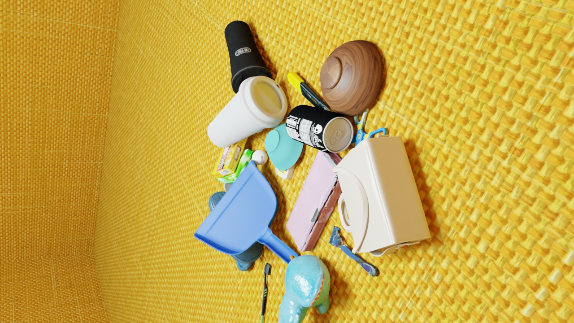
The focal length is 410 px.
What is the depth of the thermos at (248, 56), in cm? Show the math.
Opposite edges: (230, 22), (254, 76)
Real size parallel to the image plane ~ 15.7 cm
Apparent size = sqrt((254 - 230)**2 + (76 - 22)**2) = 59 px
Depth = focal length * real size / apparent size = 410 * 15.7 / 59 = 109.1 cm
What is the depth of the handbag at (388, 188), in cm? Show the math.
Opposite edges: (360, 141), (392, 251)
Real size parallel to the image plane ~ 20.5 cm
Apparent size = sqrt((392 - 360)**2 + (251 - 141)**2) = 115 px
Depth = focal length * real size / apparent size = 410 * 20.5 / 115 = 73.1 cm
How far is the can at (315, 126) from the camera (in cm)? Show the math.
Opposite edges: (286, 120), (352, 138)
Real size parallel to the image plane ~ 14.0 cm
Apparent size = sqrt((352 - 286)**2 + (138 - 120)**2) = 68 px
Depth = focal length * real size / apparent size = 410 * 14.0 / 68 = 84.4 cm
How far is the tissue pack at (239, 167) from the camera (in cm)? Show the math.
Opposite edges: (253, 151), (222, 183)
Real size parallel to the image plane ~ 12.2 cm
Apparent size = sqrt((253 - 222)**2 + (183 - 151)**2) = 45 px
Depth = focal length * real size / apparent size = 410 * 12.2 / 45 = 111.2 cm
